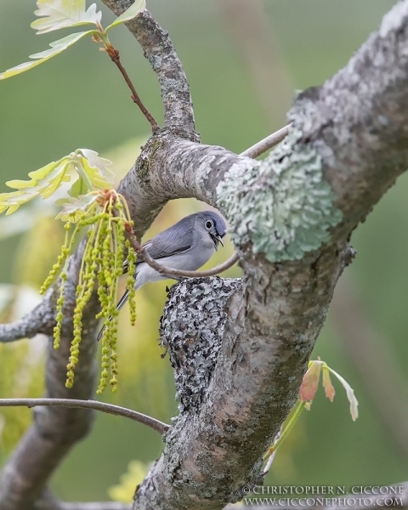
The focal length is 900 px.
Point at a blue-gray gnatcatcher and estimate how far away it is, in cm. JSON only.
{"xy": [179, 248], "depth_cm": 52.0}
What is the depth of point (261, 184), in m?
0.295
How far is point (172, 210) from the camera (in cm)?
54.1
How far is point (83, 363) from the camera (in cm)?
49.3
